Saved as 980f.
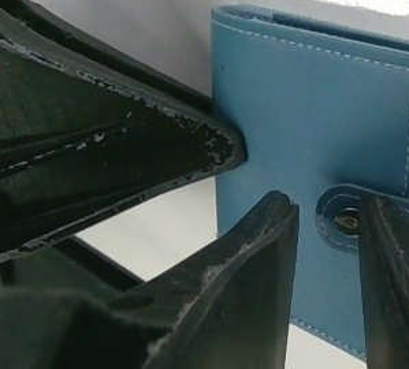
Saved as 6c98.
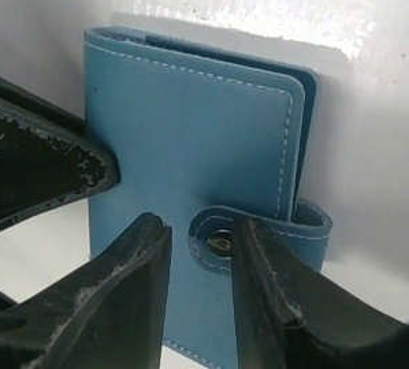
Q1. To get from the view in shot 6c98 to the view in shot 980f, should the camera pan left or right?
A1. Left.

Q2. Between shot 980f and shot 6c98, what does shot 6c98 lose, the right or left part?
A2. Left.

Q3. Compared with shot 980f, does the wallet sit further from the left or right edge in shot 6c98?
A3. Right.

